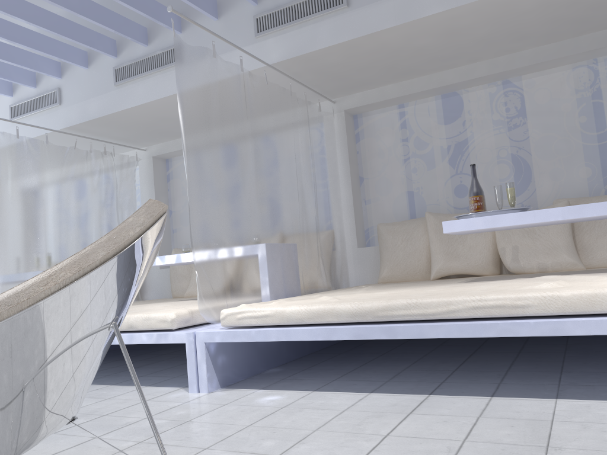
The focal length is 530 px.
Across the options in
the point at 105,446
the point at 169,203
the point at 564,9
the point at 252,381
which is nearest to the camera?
the point at 105,446

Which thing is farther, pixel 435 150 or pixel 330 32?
pixel 435 150

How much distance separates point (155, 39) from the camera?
4.18 m

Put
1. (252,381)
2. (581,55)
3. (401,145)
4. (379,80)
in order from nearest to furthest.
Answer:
(252,381) < (581,55) < (379,80) < (401,145)

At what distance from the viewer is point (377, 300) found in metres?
2.21

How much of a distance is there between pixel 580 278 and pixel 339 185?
238cm

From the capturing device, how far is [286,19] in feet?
11.8

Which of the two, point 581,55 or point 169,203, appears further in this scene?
point 169,203

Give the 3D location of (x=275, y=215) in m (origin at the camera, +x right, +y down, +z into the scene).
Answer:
(-0.18, -0.08, 3.42)

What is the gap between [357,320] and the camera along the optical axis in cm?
223

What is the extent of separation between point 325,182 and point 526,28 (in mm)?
1762

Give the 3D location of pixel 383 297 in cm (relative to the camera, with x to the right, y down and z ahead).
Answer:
(36, 32, 236)

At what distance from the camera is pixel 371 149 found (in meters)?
4.56

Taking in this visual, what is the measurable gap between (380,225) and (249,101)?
1.56 m

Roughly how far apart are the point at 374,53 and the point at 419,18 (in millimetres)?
515

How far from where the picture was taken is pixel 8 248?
409cm

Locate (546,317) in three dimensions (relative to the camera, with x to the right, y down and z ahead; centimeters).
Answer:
(89, 33, 193)

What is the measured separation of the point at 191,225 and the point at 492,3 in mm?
2152

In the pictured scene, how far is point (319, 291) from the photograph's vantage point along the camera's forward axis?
153 inches

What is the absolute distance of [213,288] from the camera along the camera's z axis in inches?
108

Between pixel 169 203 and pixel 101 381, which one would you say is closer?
pixel 101 381

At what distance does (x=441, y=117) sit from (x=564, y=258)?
152 cm

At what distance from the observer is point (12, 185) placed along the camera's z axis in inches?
166
